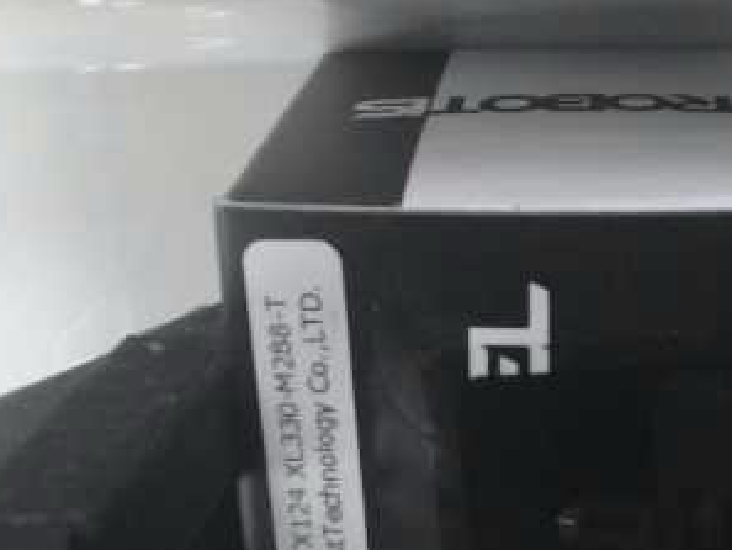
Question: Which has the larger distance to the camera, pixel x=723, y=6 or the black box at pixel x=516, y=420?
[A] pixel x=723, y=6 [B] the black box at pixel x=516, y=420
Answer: [A]

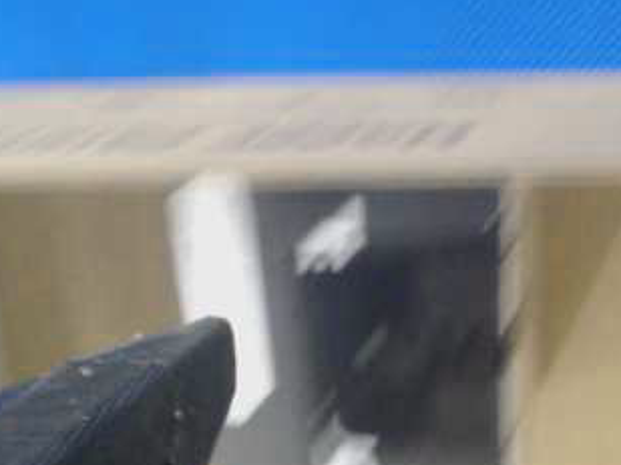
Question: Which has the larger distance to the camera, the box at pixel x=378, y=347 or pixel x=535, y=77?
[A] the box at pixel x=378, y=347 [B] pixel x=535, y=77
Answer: [B]

